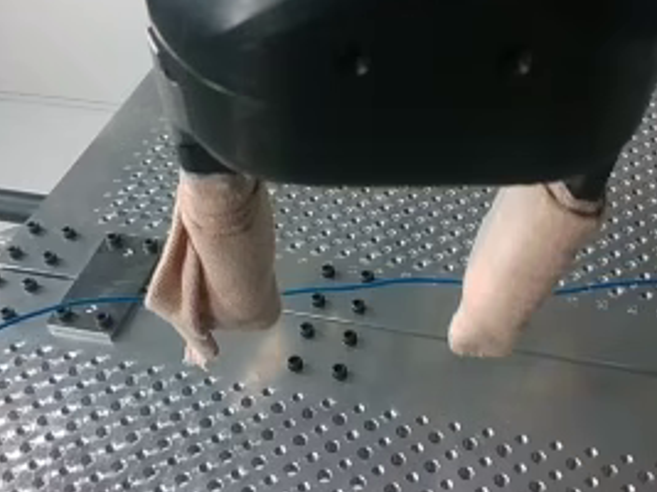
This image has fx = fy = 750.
which is deeper pixel (291, 237) or pixel (434, 372)
Pixel (291, 237)
Range to pixel (52, 419)?
About 47.0 cm
How far are pixel (52, 419) and pixel (559, 384) from each other?
About 32.2 cm
